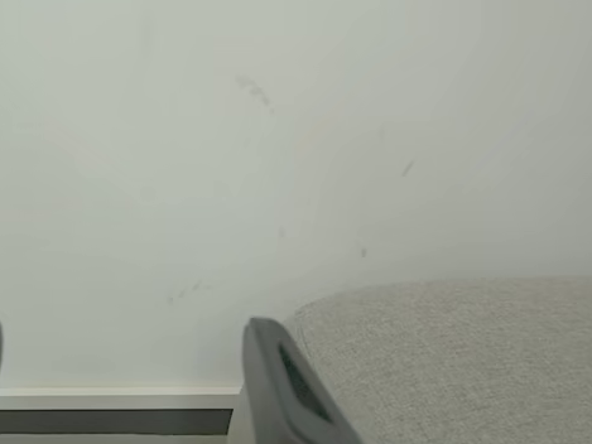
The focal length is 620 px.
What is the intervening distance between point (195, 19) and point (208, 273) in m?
0.261

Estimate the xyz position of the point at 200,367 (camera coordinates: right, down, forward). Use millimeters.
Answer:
(-113, 174, 730)

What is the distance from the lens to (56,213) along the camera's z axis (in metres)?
0.620

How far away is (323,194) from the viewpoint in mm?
677

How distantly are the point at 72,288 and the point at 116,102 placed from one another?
212mm

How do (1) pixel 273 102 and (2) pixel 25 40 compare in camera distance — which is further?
(1) pixel 273 102

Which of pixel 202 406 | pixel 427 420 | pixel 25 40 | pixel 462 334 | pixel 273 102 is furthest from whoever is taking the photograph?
pixel 202 406

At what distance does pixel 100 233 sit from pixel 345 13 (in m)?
0.318

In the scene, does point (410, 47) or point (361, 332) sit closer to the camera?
point (361, 332)

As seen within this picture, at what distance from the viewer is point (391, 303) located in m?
0.436

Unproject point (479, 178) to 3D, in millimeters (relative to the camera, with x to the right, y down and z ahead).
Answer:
(180, -43, 706)

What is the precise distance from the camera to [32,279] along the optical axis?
64.1 cm

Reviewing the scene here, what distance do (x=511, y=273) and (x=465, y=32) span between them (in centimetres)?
27.1

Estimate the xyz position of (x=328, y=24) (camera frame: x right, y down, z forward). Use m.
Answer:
(0.025, -0.180, 0.613)

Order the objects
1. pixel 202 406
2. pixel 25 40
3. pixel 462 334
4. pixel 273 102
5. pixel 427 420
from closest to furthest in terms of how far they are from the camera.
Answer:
1. pixel 427 420
2. pixel 462 334
3. pixel 25 40
4. pixel 273 102
5. pixel 202 406

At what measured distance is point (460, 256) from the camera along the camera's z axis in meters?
0.738

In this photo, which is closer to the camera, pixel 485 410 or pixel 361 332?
pixel 485 410

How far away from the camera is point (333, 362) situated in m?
0.385

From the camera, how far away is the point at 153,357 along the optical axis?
71.2 centimetres

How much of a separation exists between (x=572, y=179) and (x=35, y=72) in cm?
55.6

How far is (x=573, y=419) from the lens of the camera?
31.9 centimetres

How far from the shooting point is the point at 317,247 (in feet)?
2.294

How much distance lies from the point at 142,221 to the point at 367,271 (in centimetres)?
25.5
